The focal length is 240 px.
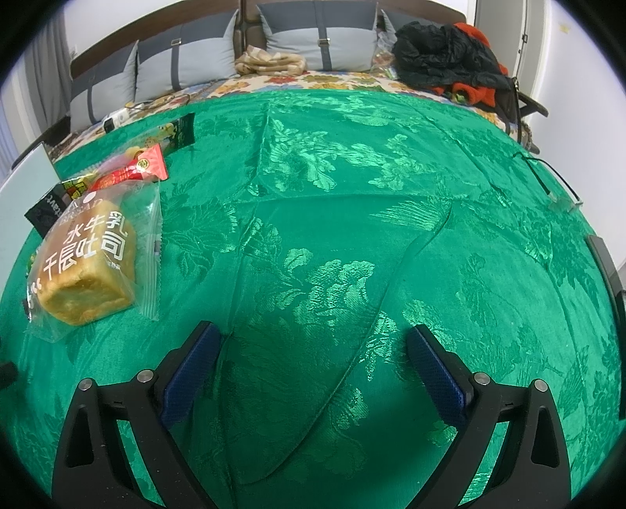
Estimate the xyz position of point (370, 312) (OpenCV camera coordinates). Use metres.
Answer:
(0.032, 0.028, 0.122)

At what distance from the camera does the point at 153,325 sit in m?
0.116

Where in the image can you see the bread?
(84, 266)

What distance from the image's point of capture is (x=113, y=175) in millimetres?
175

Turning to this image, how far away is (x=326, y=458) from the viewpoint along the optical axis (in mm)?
80

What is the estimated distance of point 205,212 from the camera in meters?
0.170

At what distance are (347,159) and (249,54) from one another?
1.055 m

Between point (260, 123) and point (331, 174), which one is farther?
point (260, 123)

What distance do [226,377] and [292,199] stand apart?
0.420 ft

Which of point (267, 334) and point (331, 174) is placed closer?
point (267, 334)

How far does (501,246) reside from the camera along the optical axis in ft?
0.491

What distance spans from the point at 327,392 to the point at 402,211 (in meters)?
0.134

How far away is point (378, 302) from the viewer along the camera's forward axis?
0.413 ft

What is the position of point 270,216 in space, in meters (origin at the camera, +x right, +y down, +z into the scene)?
(-0.028, -0.030, 0.166)

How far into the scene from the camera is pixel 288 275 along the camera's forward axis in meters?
0.136

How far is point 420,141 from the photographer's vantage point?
0.247 m

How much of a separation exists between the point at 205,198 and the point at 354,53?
1.163m

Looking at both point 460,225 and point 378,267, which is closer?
point 378,267
